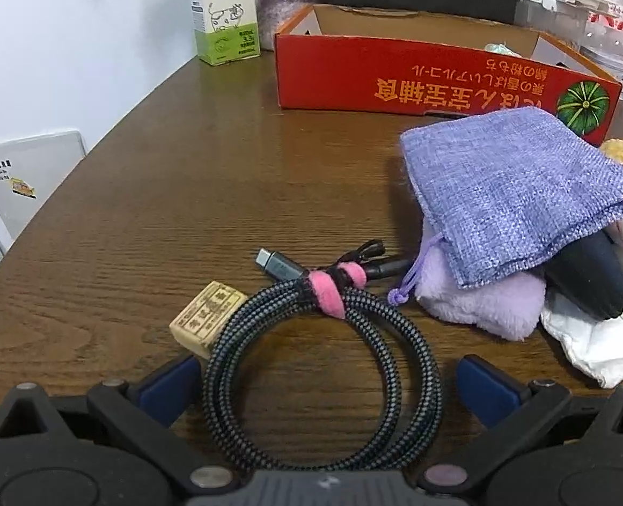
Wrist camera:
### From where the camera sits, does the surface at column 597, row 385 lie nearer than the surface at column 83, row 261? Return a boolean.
true

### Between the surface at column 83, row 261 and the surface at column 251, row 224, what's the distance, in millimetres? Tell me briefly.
Roughly 105 mm.

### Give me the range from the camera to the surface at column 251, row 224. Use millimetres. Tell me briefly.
229 mm, roughly.

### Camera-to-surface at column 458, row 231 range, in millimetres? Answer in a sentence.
I'd estimate 148 mm.

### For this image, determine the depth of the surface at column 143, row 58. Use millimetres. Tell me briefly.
About 645 mm from the camera.

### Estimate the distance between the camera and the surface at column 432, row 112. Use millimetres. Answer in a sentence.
It's roughly 332 mm from the lens.

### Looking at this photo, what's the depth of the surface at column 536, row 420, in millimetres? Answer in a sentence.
I'd estimate 72 mm.

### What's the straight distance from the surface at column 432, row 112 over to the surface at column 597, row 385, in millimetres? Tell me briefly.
Estimated: 269 mm.

